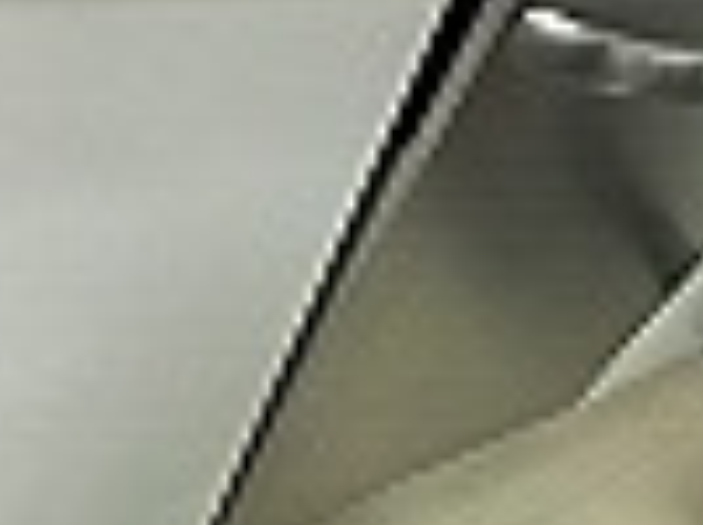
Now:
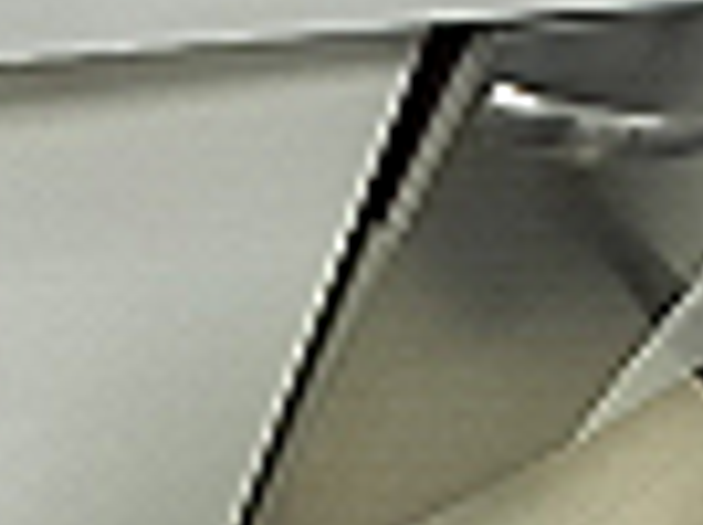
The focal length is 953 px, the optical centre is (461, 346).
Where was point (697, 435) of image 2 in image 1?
out of view
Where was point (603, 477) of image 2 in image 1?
[605, 443]
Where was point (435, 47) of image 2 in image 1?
out of view
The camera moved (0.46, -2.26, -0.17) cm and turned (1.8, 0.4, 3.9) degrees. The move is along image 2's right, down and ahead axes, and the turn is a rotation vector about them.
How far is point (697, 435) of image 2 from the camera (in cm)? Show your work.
In image 1: out of view, so can't triangulate
Depth ~ 164.3 cm
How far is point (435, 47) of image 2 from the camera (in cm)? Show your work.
In image 1: out of view, so can't triangulate
Depth ~ 47.7 cm
